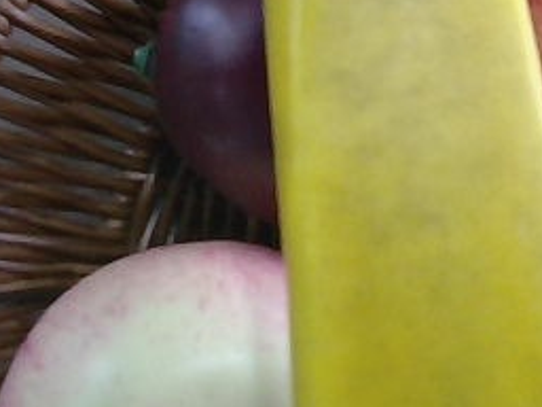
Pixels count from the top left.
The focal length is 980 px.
[INFO] the surface at <494, 314> camera range: 11.7 centimetres
[INFO] distance camera to the surface at <178, 227>: 23.7 centimetres
[INFO] the surface at <30, 380> depth value: 17.9 centimetres
[INFO] direct distance the surface at <30, 380>–the surface at <409, 391>: 8.5 centimetres
[INFO] the surface at <477, 79> camera range: 12.1 centimetres
[INFO] the surface at <327, 295>–the surface at <477, 79> distance: 3.3 centimetres
[INFO] the surface at <219, 20> depth estimate: 18.9 centimetres
